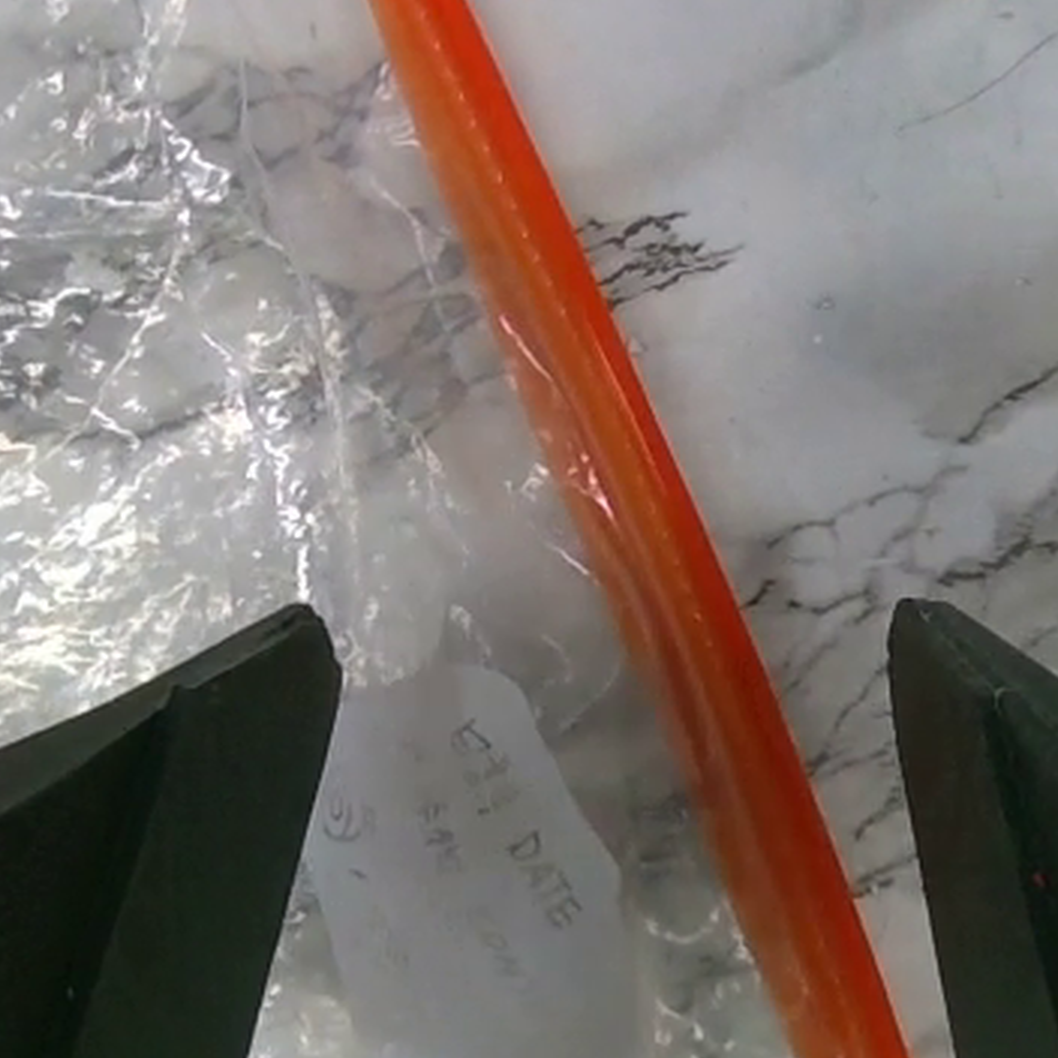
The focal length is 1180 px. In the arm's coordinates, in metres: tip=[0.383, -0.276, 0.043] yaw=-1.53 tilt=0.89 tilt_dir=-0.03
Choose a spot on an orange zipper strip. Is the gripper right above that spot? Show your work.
Orange zipper strip: pixel (650, 554)
Going straight down, the gripper lands at: (599, 606)
Offset right in the image ≈ 0.007 m
Offset up in the image ≈ 0.009 m
Image right, in the arm's axes = (cos(yaw), sin(yaw)) = (cos(-1.53), sin(-1.53)) = (0.041, -0.999)
Image up, in the arm's axes = (-sin(yaw), cos(yaw)) = (0.999, 0.041)
Move = offset right × image right + offset up × image up = 0.007 × (0.041, -0.999) + 0.009 × (0.999, 0.041) = (0.009, -0.007) m
Target = tip + move = (0.383, -0.276) + (0.009, -0.007) = (0.392, -0.283) m
Distance to move = √(0.009² + (-0.007)²) = 0.011 m
Lined up (within 0.02 m)? 0.011 < 0.02, so yes
